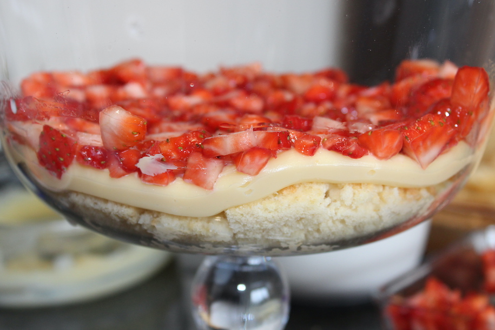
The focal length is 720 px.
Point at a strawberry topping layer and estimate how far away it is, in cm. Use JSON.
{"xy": [240, 116], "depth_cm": 27.6}
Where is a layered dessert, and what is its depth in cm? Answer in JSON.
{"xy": [248, 149], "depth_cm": 25.0}
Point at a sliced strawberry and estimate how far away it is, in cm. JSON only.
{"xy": [427, 138], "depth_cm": 26.5}
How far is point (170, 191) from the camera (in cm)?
25.4
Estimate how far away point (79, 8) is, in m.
0.284
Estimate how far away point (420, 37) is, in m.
0.271
